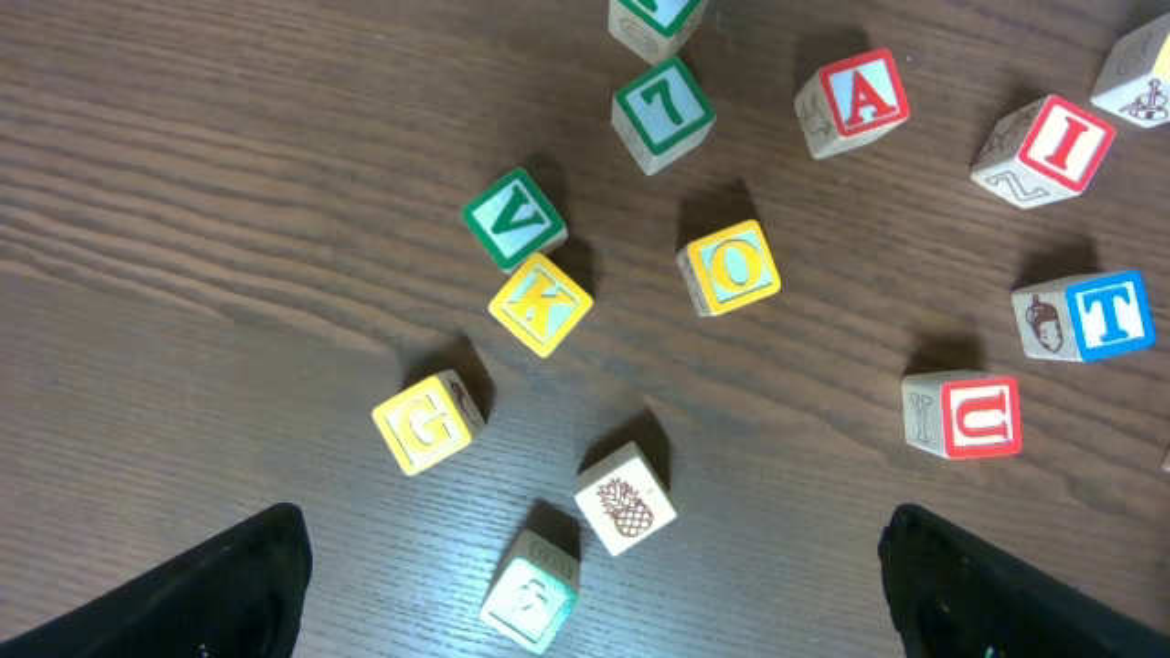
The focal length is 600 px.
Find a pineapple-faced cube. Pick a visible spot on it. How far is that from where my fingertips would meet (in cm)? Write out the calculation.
Where the fingertips would meet: pixel (583, 539), depth: about 9.5 cm
Pineapple-faced cube: pixel (624, 499), depth: about 22.8 cm
Ahead = object depth - fingertip depth = 22.8 - 9.5 = 13.3 cm
Right of the fingertips: about 1.4 cm
Down from the fingertips: about 3.2 cm
Distance = sqrt(ahead^2 + right^2 + down^2) = sqrt(13.3^2 + 1.4^2 + 3.2^2) = 13.8 cm
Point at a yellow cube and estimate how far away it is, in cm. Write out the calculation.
Location: (542, 302)
Edge pixels: (510, 278), (569, 330)
Size in pixels = sqrt((569 - 510)^2 + (330 - 278)^2) = 79 px
True size: about 3.0 cm
Distance from the camera = focal length * true size / size in pixels = 600 * 3.0 / 79 = 22.8 cm
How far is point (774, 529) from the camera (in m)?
0.258
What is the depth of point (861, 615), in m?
0.259
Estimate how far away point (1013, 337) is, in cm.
25.6
